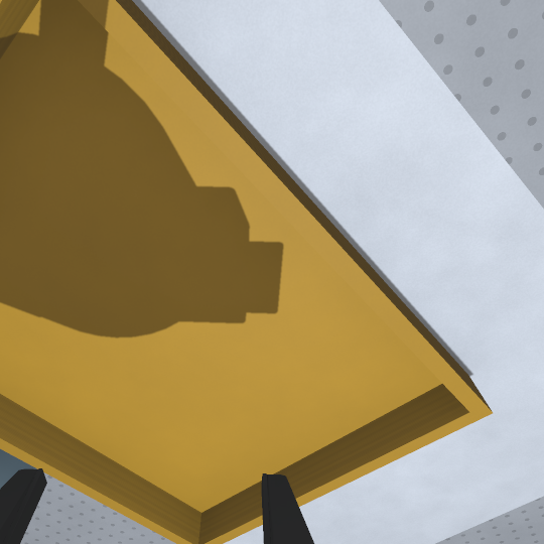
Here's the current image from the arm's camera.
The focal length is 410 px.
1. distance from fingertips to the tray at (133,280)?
Distance from the claw tips to the tray at (133,280) is estimated at 88 mm.
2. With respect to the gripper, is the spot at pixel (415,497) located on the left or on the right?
With the gripper as reference, the spot at pixel (415,497) sits to the right.
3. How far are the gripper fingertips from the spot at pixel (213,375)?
The separation between the fingertips and the spot at pixel (213,375) measures 93 mm.
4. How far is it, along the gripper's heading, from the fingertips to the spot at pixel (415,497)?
In the gripper's forward direction, the gap from the tips to the spot at pixel (415,497) measures 88 mm.
